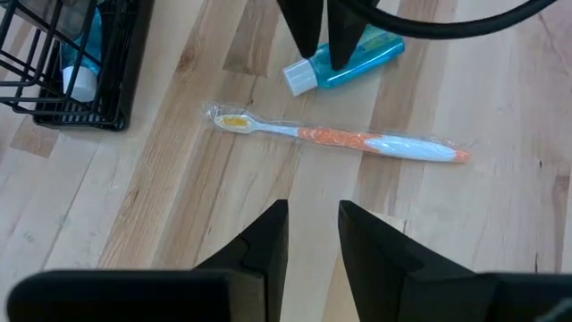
Taking depth into account, the spot at (151, 252) and the wrapped orange-and-white toothbrush at (358, 141) are 17.7 centimetres apart.
From where the picture was taken, the wrapped orange-and-white toothbrush at (358, 141) is about 20.9 centimetres away.
The estimated depth of the spot at (522, 115) from the camera is 20.1 centimetres.
From the viewpoint of this photo, the spot at (192, 202) is 22.4 centimetres away.
The spot at (212, 199) sits 22.2 centimetres from the camera.
The Euclidean distance from the spot at (406, 122) to the spot at (192, 202) measures 17.3 centimetres.
